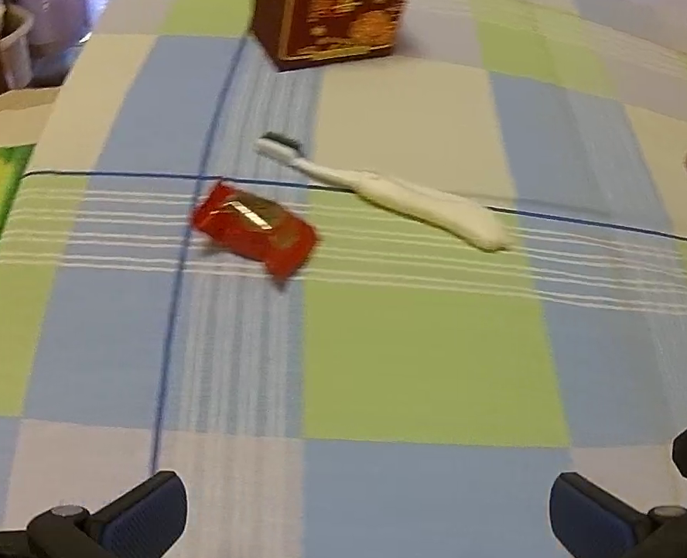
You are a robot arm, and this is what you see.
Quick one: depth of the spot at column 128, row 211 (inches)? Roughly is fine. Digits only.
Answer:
14
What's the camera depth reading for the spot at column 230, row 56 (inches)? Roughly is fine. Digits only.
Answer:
18
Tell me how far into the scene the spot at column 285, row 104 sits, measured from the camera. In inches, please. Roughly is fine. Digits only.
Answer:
17
